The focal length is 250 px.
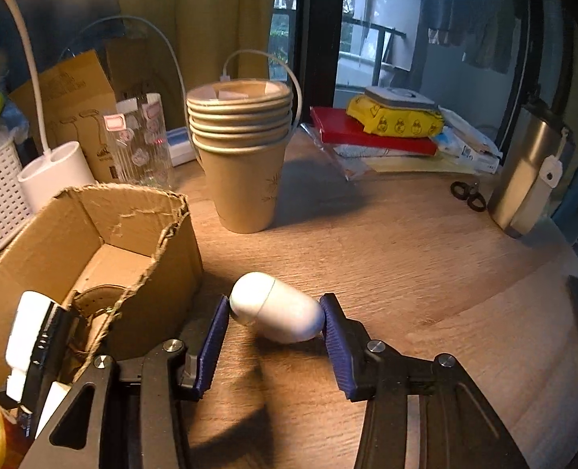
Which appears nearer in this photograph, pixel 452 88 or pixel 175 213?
pixel 175 213

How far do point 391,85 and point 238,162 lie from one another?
7.267 ft

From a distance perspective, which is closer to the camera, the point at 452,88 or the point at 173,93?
the point at 173,93

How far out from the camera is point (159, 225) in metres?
0.146

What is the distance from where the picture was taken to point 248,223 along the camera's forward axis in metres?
0.197

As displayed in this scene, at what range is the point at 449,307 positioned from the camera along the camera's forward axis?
160mm

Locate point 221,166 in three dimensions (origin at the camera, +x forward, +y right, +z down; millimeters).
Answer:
(155, -45, -45)

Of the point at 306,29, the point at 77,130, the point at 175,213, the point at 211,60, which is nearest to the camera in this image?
the point at 175,213

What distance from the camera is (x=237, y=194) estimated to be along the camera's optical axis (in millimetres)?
173

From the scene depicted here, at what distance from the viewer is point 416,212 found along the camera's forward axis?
0.240 metres

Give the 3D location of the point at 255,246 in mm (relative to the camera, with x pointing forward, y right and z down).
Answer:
(196, -26, 10)

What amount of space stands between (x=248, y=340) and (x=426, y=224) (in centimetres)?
20.3

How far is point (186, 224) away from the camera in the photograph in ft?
0.400

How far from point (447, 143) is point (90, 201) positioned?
0.475 meters

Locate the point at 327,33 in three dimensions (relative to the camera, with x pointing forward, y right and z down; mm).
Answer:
(340, 78, -370)

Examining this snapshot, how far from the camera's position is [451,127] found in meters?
0.363

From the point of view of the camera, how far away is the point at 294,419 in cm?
10.8

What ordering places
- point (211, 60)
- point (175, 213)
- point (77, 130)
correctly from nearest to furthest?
1. point (175, 213)
2. point (77, 130)
3. point (211, 60)

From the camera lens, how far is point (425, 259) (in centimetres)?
19.5

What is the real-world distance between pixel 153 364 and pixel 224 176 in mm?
129

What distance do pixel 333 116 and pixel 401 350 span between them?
309 mm

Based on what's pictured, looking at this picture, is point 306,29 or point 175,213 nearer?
point 175,213

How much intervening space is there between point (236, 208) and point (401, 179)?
0.212 metres
